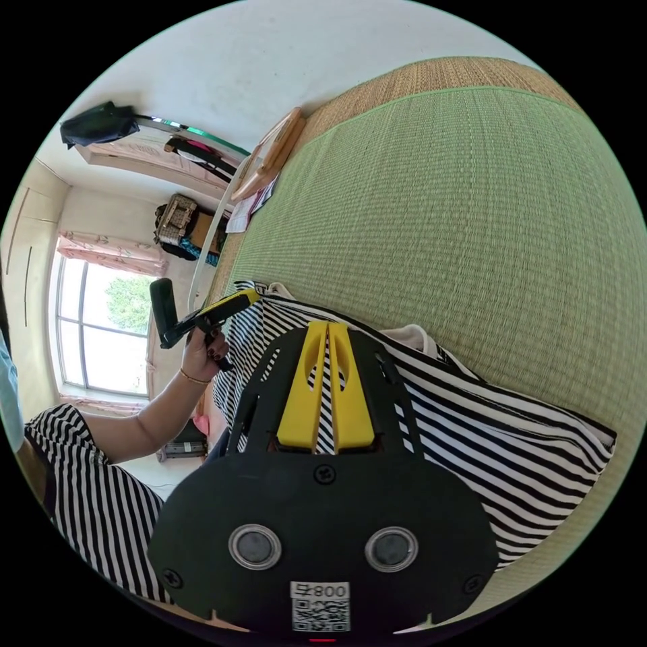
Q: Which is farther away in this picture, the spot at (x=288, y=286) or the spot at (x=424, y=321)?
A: The spot at (x=288, y=286)
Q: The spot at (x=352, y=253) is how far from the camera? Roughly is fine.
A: 24 centimeters
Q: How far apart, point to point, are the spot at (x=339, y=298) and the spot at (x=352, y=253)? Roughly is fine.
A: 6 centimeters
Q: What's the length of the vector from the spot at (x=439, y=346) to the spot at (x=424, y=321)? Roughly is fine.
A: 3 centimeters
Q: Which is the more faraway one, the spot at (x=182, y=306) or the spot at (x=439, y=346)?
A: The spot at (x=182, y=306)
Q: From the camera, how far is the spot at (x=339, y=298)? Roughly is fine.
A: 24 centimeters
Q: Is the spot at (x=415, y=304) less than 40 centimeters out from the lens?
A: Yes
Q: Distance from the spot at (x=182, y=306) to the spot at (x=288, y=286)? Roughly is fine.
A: 336 centimeters
